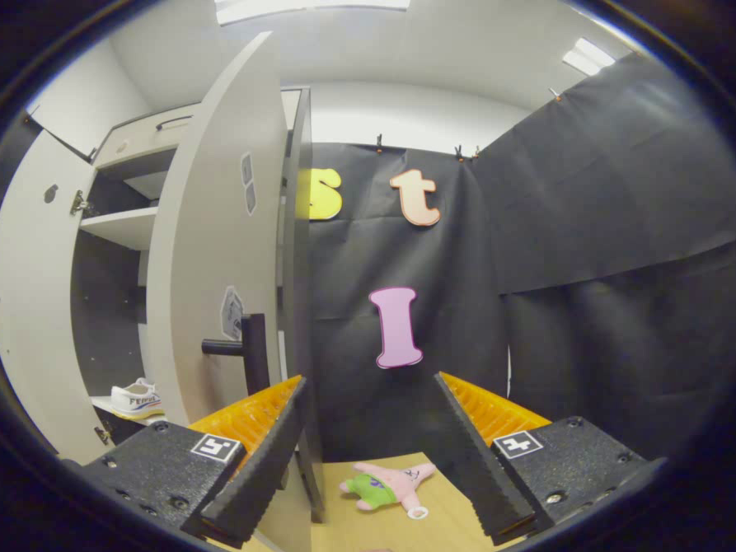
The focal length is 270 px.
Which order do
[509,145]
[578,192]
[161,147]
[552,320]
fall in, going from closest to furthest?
[161,147]
[578,192]
[552,320]
[509,145]

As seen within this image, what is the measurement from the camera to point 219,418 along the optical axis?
8.7 centimetres

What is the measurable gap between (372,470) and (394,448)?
0.983ft

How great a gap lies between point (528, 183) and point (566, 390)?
82.6cm

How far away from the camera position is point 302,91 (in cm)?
41.2

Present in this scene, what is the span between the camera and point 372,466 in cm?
57.5

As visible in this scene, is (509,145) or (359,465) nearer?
(359,465)

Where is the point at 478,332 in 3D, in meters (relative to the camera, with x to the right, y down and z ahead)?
(0.412, 0.238, 0.904)

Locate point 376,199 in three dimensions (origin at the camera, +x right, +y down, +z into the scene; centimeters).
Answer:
(3.4, -34.0, 100.0)

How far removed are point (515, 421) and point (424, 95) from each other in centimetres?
187.2

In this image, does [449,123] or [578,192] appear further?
[449,123]

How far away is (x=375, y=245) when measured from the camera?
948mm

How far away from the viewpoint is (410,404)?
84.7cm

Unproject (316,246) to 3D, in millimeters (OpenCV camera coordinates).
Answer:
(-183, -119, 933)

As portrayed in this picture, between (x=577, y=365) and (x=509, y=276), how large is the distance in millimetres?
450

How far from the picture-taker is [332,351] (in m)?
0.861

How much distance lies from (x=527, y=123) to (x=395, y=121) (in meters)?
0.725

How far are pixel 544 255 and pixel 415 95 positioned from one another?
1.388 m

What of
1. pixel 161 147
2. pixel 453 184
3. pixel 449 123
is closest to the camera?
pixel 161 147

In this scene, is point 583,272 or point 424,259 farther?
point 424,259

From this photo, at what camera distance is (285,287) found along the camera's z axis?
351 millimetres

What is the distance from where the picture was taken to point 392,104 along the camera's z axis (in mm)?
1234

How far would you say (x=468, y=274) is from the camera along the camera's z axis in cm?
94.5
